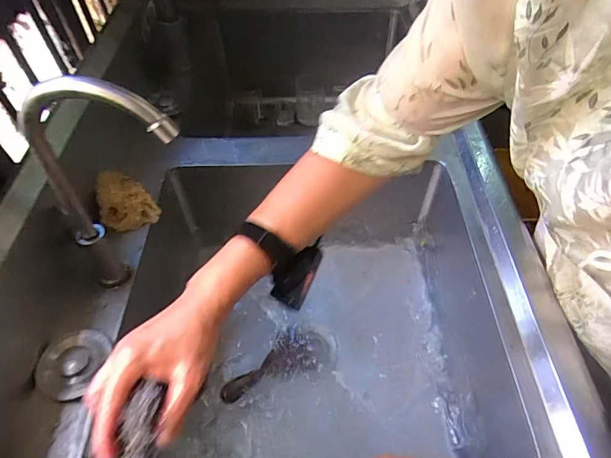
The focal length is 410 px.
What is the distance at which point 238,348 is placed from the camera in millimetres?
729

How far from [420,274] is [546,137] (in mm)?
532

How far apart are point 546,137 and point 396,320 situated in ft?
1.671

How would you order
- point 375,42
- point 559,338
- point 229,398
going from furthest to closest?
point 375,42, point 229,398, point 559,338

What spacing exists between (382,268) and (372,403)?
0.274 m

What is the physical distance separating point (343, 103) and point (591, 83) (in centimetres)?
20.2

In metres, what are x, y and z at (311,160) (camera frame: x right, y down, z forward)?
(0.006, -0.068, 0.410)

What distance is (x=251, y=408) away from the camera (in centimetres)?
66.1

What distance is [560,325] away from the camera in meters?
0.546

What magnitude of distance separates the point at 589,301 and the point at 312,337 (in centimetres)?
42.6

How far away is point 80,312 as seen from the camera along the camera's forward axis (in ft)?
1.841

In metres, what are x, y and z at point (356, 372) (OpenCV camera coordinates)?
(0.086, 0.243, 0.694)

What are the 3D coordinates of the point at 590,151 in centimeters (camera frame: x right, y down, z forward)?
(18.7, -5.1, 27.0)

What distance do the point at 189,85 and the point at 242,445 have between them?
0.931 meters

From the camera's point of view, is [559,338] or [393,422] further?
[393,422]

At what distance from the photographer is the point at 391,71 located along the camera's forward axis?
0.354 meters

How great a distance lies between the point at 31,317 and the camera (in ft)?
1.711

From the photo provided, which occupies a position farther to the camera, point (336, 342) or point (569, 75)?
point (336, 342)

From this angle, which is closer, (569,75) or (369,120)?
(569,75)

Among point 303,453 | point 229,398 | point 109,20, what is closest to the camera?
point 303,453

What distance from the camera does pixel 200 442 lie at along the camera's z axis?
62.4cm

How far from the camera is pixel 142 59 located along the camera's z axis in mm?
1003

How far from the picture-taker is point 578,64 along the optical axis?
0.235m
